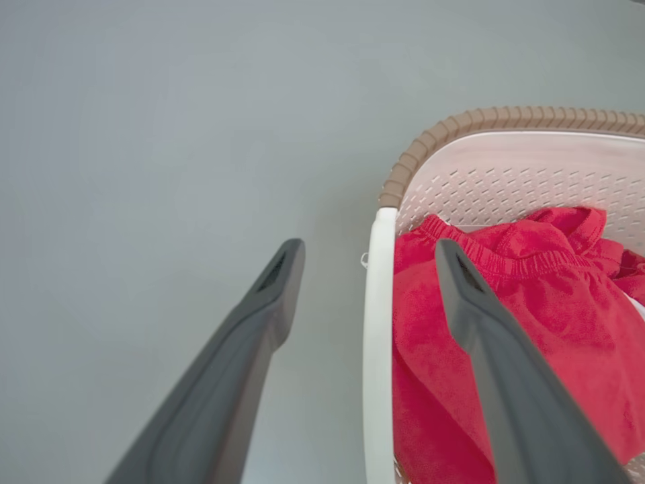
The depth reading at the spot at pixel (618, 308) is 18.3 centimetres.
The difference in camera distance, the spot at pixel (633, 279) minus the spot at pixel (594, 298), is 3.3 centimetres.
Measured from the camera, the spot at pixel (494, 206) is 21.3 centimetres away.
